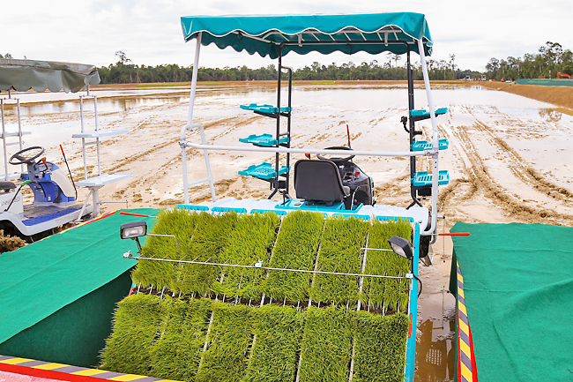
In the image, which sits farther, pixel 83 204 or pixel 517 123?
pixel 517 123

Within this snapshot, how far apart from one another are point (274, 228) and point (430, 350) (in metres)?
1.71

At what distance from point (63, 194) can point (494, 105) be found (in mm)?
24509

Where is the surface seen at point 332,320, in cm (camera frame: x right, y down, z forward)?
(28, 79, 280)

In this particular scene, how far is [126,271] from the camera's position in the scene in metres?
3.92

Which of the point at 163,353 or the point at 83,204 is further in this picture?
the point at 83,204

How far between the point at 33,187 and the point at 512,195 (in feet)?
27.6

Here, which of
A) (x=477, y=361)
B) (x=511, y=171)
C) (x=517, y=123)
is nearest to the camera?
(x=477, y=361)

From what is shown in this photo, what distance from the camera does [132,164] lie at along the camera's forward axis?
11.7 metres

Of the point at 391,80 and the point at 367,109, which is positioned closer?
the point at 367,109

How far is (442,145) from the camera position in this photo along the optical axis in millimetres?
4531

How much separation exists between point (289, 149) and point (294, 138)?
1040 cm

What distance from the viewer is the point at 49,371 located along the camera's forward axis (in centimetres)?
281

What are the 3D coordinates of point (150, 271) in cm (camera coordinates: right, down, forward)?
(-98, 57, 327)

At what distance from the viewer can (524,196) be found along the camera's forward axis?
8484 millimetres

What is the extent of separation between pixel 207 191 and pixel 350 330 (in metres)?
6.96

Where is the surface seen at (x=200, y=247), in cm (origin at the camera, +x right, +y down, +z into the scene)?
(-62, 41, 332)

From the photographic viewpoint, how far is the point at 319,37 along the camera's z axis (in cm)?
587

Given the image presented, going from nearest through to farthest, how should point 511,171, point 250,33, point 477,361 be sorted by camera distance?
point 477,361 → point 250,33 → point 511,171

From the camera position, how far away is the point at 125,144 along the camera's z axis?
1439 centimetres

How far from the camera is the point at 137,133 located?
53.2 feet

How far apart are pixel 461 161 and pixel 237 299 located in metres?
9.65

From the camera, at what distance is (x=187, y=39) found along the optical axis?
4445 mm
